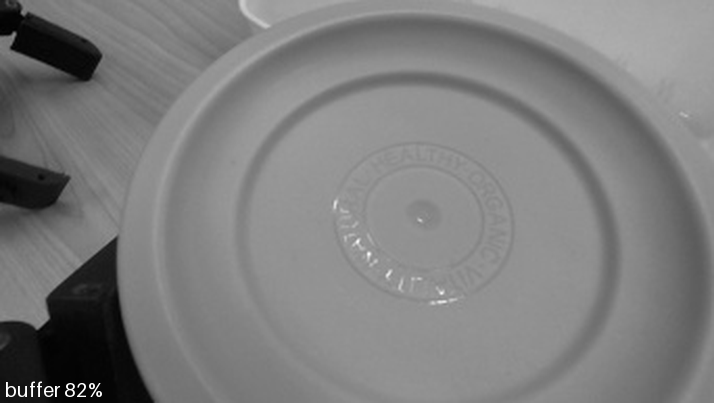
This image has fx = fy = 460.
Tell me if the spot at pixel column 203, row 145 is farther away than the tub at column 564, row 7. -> no
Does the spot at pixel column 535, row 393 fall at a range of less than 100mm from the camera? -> yes
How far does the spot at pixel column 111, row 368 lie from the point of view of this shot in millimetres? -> 63mm
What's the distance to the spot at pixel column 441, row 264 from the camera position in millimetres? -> 73mm
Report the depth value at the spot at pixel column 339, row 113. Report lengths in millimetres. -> 84mm
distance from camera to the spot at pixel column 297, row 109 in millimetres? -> 83mm
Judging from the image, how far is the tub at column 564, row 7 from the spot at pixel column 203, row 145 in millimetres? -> 239mm
